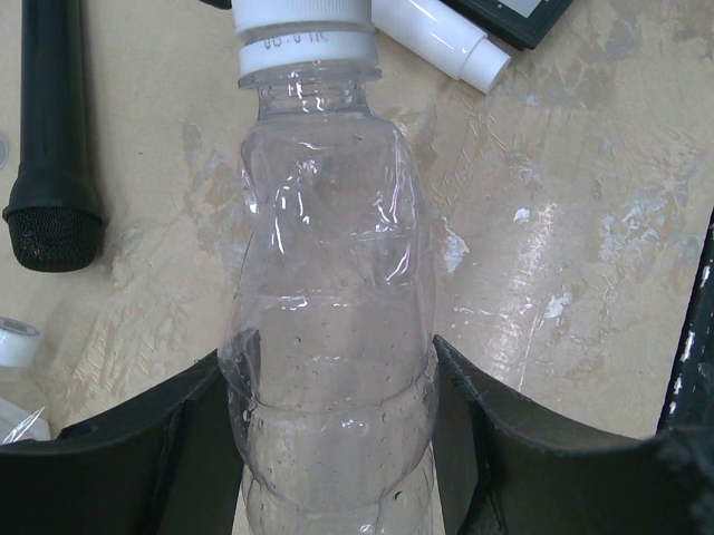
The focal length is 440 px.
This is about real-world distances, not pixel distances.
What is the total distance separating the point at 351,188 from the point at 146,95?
0.918 feet

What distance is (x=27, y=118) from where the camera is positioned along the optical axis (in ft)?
0.87

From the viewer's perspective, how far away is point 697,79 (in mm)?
272

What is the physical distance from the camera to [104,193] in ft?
0.95

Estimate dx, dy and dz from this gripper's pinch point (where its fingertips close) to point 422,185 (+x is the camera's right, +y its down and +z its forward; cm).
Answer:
(4.5, -7.8, 12.7)

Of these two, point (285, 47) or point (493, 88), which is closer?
point (285, 47)

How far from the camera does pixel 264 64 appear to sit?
0.09 meters

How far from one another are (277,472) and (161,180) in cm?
25.0

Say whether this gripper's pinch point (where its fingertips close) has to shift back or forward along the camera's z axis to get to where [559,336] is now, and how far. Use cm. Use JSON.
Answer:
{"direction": "forward", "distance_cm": 10.7}

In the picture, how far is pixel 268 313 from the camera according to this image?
8.6 cm

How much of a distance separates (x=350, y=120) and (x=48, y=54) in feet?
0.97

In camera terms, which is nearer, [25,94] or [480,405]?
[480,405]

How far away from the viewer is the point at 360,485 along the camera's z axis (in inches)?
3.66

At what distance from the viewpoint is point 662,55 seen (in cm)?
27.6

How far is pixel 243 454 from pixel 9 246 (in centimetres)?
28.9

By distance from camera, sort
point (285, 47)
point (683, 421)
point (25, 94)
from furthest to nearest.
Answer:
1. point (25, 94)
2. point (683, 421)
3. point (285, 47)

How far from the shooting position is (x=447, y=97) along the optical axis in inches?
11.13

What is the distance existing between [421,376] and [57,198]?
24.8 cm

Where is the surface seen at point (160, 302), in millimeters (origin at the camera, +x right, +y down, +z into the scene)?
(-130, 20, 276)

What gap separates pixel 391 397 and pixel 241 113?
10.09 inches

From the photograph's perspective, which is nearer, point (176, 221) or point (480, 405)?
point (480, 405)

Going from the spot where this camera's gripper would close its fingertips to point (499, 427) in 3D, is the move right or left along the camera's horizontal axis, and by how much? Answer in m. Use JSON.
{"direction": "right", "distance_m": 0.031}

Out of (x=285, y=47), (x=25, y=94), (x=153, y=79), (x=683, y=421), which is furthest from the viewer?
(x=153, y=79)

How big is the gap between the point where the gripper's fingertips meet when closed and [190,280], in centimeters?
16.6

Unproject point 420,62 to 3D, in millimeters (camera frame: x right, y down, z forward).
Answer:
(37, -139, 288)

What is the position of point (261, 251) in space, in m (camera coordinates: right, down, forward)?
(-0.020, -0.004, 0.087)

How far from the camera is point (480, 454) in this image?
77 mm
